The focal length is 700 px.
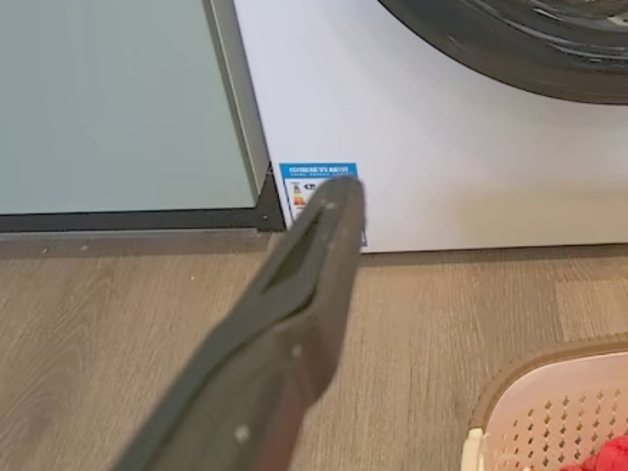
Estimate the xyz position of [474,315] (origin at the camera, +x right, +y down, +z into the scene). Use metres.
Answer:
(0.150, 0.078, 0.681)

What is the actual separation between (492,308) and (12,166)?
1.471ft

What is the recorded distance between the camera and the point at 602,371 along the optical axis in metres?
0.47

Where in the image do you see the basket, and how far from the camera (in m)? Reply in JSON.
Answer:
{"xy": [504, 425], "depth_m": 0.481}

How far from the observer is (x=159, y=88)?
2.024 feet

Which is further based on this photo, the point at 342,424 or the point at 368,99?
the point at 342,424

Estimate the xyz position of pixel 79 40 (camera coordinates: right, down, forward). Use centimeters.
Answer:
(-17.7, -15.2, 59.2)

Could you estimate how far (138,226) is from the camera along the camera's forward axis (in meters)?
0.76

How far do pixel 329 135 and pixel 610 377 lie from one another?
29.9cm

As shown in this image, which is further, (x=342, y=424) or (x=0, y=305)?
(x=0, y=305)

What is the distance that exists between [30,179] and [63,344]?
0.507ft

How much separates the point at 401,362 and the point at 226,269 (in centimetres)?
21.8

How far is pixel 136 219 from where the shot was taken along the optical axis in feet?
2.46

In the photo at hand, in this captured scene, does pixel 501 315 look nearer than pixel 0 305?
Yes

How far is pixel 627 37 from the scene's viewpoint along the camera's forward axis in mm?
468

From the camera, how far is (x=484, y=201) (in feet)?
2.13

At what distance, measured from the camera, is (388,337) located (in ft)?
2.25

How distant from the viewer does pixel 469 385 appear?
63.4 centimetres
